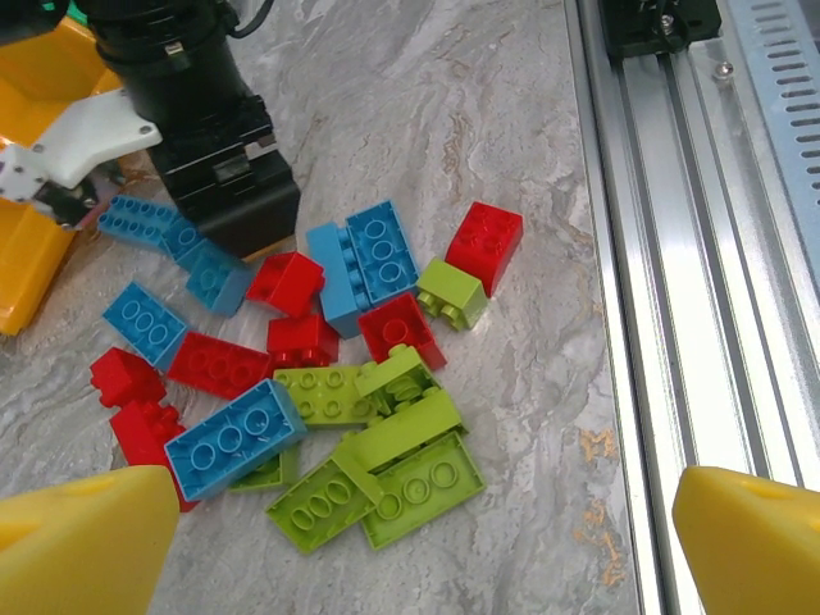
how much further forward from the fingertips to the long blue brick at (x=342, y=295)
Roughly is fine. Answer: Close to 19cm.
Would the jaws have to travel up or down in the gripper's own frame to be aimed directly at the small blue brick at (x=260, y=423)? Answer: It's down in the gripper's frame.
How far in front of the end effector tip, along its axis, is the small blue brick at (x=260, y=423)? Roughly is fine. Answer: 14cm in the pointing direction.
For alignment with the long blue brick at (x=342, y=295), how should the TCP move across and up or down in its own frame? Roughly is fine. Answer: You'd move 4cm to the left and 4cm down.
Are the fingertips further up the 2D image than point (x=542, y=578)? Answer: Yes.
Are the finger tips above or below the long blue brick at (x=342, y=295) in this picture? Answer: The finger tips appear below the long blue brick at (x=342, y=295) in the picture.
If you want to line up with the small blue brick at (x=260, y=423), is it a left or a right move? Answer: The small blue brick at (x=260, y=423)? left.
